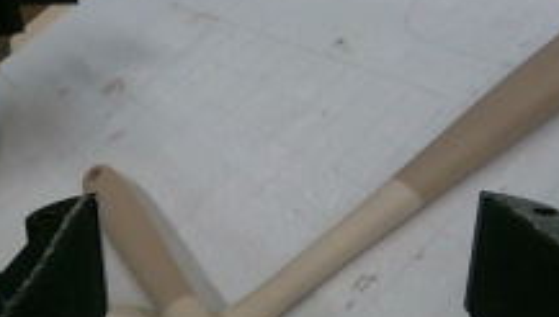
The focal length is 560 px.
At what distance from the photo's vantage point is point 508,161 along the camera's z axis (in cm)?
20.8

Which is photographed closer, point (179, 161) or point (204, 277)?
point (204, 277)

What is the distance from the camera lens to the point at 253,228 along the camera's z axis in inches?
9.19

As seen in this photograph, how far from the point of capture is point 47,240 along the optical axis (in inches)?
3.19

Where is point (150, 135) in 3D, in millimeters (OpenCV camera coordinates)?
(-73, -13, 313)

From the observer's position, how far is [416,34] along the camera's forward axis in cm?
27.9

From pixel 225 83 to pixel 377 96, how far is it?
0.095 m

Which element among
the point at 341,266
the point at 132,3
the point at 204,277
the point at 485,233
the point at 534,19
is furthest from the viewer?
the point at 132,3

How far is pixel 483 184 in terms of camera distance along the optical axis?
205 mm

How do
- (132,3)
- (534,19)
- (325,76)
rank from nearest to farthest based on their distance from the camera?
1. (534,19)
2. (325,76)
3. (132,3)

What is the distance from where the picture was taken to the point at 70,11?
0.498m

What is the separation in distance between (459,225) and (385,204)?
0.085 ft

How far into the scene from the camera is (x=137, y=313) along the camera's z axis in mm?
205

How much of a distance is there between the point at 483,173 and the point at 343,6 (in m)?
0.149

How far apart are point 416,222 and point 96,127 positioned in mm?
218

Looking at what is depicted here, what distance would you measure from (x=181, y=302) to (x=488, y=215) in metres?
0.124

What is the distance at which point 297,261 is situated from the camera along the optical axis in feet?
0.665

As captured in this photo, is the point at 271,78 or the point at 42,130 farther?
the point at 42,130

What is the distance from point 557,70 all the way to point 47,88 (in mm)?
340

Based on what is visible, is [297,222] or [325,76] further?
[325,76]

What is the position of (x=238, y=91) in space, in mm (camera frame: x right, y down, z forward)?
(-23, -36, 307)

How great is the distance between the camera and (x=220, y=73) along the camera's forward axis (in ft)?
1.078

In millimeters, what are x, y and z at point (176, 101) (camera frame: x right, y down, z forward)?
(-60, -33, 326)
